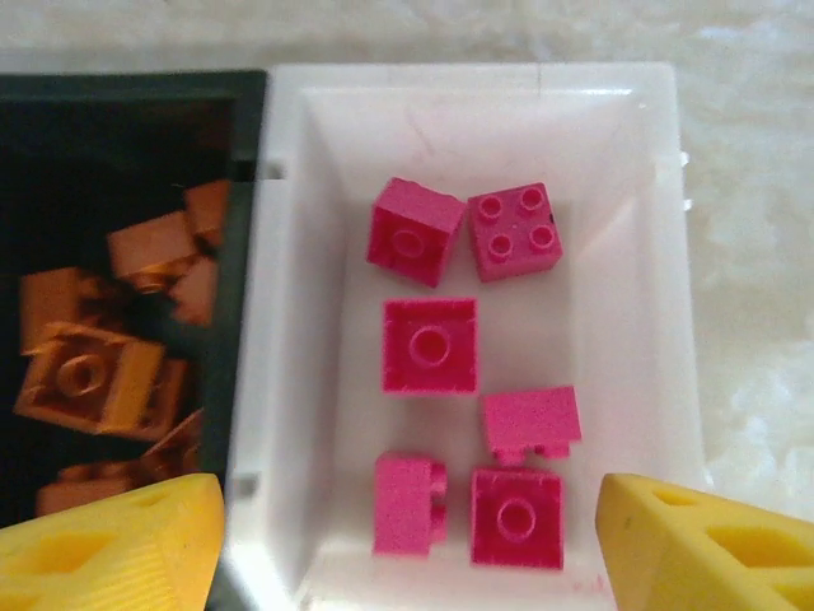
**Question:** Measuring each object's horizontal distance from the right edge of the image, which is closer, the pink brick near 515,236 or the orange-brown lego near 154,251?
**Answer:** the pink brick

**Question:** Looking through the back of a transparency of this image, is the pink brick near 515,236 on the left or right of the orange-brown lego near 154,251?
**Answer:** left

